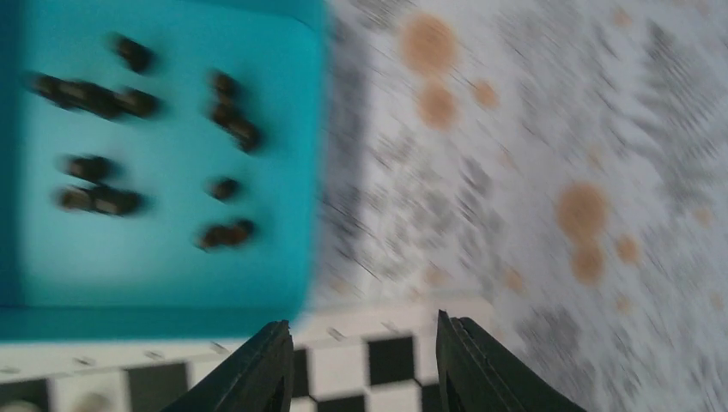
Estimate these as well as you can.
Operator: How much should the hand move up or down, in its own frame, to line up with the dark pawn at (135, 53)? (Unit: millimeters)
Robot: up by 63
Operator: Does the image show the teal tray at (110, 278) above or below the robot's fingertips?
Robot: above
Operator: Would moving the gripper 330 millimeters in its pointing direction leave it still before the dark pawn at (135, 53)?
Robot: no
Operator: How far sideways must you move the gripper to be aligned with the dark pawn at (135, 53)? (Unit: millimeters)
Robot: left by 129
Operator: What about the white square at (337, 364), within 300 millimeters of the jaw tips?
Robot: yes
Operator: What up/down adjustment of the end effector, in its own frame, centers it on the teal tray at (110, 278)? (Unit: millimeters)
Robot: down by 56
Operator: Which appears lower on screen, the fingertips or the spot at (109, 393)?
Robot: the spot at (109, 393)
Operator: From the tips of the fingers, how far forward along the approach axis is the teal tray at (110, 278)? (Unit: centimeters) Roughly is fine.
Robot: 10
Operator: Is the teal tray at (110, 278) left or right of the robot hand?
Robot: left
